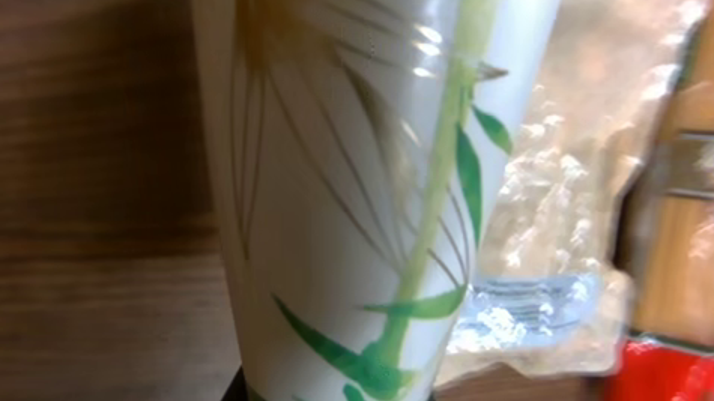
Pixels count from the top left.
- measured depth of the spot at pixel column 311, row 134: 6.0 centimetres.
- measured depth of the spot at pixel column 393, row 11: 5.8 centimetres.
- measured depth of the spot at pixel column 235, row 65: 6.2 centimetres.
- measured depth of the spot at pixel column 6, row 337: 18.4 centimetres.
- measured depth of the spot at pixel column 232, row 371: 21.9 centimetres.
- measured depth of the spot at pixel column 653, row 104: 24.5 centimetres.
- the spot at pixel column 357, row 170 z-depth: 6.2 centimetres.
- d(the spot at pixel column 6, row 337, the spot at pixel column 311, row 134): 19.4 centimetres.
